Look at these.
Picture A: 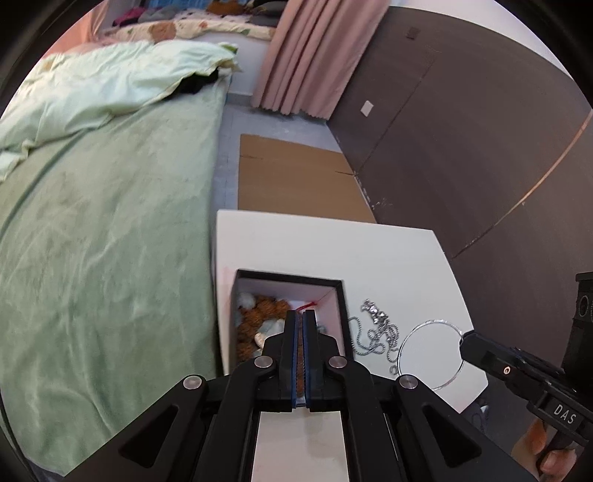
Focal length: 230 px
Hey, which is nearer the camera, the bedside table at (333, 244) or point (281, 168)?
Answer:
bedside table at (333, 244)
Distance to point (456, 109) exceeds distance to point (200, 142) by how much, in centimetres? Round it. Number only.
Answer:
24
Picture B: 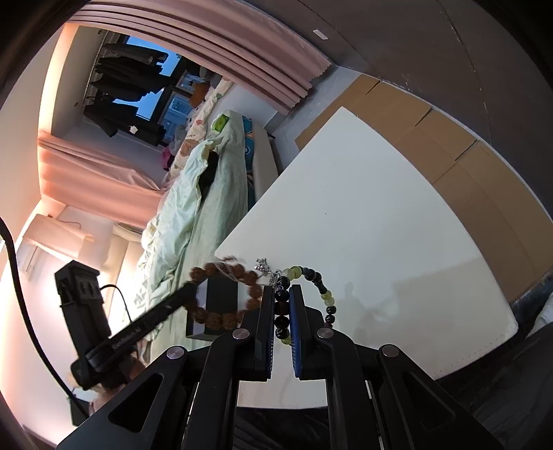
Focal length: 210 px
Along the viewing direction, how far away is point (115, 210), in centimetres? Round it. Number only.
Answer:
193
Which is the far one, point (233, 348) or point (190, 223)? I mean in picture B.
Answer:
point (190, 223)
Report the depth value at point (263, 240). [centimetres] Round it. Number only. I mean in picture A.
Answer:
28
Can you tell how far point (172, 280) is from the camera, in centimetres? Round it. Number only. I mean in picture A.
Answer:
22
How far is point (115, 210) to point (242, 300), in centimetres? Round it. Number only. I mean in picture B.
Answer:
248
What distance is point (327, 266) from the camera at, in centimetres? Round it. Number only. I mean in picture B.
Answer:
22
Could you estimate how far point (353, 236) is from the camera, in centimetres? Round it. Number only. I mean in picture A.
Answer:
35
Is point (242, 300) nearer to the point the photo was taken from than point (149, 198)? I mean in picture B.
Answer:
Yes.
